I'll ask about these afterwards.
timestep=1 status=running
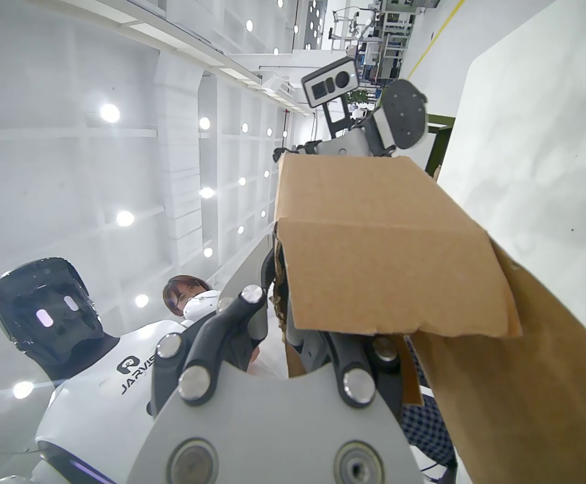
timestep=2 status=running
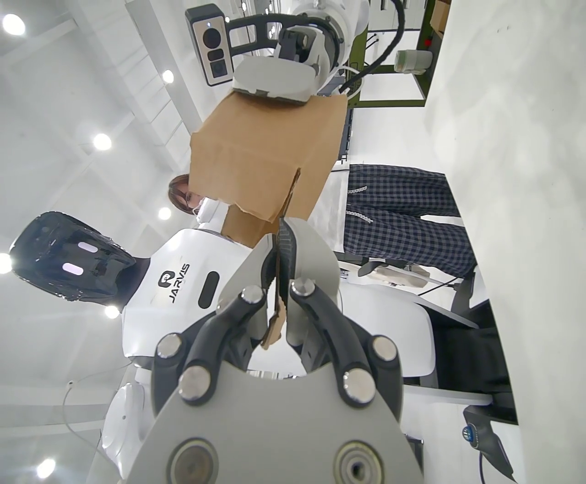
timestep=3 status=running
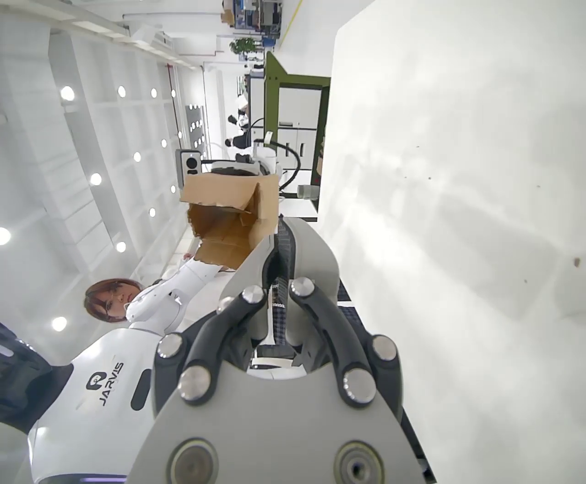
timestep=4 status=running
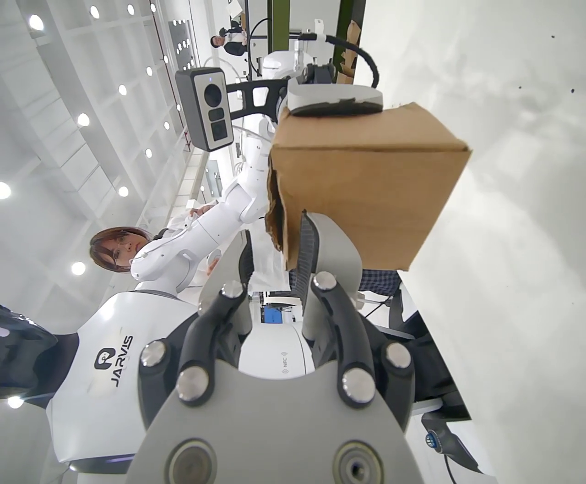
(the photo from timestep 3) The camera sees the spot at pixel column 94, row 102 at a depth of 356.6cm.
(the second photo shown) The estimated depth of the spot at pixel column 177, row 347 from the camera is 6.6cm.
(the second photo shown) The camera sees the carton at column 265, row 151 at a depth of 12.6cm.
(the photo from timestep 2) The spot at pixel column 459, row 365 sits 58.7cm from the camera.
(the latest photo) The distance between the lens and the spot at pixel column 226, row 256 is 10.2cm.
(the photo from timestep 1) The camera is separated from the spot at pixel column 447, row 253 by 7.5cm.
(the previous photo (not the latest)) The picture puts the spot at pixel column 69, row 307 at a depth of 340.5cm.
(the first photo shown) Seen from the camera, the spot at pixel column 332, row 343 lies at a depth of 6.8cm.
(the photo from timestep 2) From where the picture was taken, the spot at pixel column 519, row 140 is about 23.8cm away.
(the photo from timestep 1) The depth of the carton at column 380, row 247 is 7.7cm.
